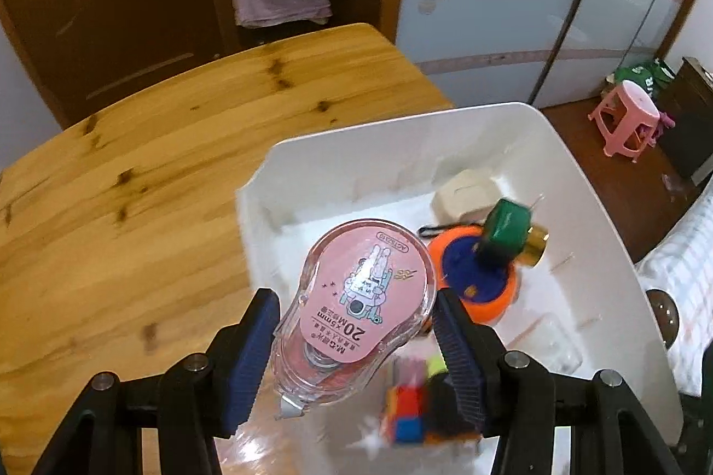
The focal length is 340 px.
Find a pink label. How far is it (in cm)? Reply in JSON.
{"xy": [369, 284], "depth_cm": 10.6}
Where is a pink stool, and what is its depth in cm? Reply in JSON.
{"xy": [630, 94], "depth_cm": 106.1}
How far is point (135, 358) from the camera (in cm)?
21.4
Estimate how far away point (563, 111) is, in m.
1.39
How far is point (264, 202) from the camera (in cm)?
24.7
